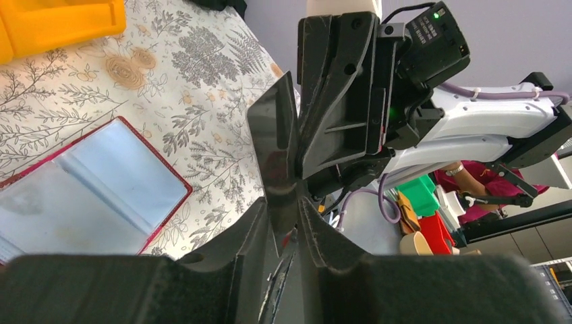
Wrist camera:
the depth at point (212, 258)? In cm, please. Approximately 7.2 centimeters.
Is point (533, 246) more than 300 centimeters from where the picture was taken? Yes.
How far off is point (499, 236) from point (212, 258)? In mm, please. I get 5659 millimeters.
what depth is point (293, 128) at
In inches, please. 6.3 inches from the camera.
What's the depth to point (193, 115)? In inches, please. The depth is 14.6 inches.
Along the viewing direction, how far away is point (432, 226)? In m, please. Roughly 0.796 meters.
